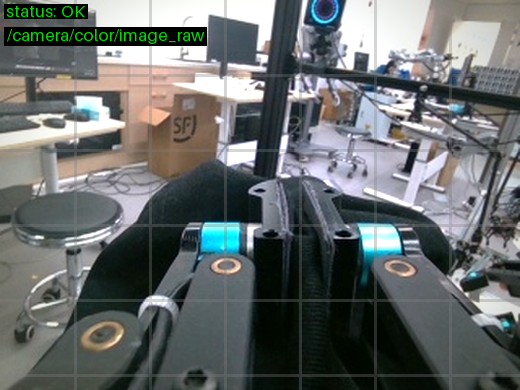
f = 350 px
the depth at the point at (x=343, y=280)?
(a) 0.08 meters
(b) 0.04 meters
a
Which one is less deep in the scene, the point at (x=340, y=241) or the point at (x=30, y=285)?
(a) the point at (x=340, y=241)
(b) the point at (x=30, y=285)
a
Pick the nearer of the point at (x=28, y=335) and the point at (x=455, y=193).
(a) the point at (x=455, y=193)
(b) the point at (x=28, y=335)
b
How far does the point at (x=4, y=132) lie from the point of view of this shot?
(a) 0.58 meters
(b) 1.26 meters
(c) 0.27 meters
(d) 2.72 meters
b
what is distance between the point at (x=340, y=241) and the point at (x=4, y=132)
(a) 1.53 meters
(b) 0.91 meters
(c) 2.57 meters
a
